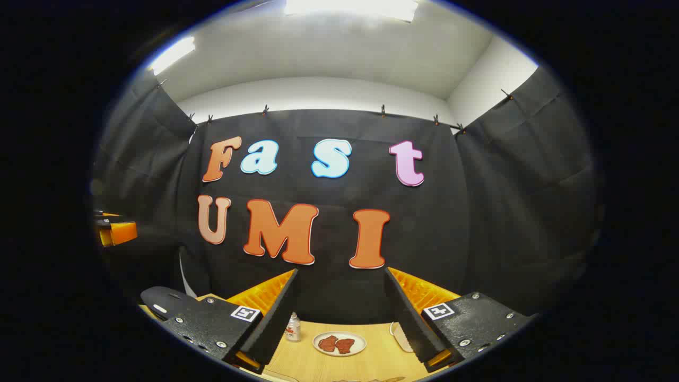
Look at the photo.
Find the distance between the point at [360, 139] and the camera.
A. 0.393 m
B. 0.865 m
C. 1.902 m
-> B
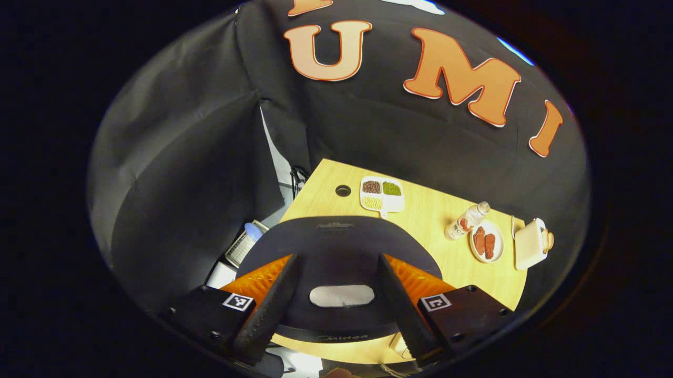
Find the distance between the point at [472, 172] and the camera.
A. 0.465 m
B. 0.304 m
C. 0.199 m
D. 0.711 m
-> A
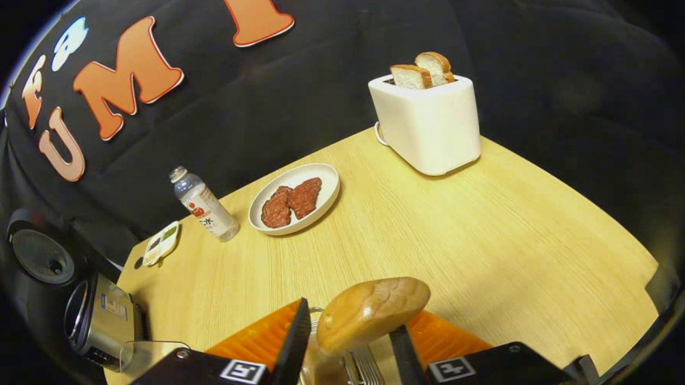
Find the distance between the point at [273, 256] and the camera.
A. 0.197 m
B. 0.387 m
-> B
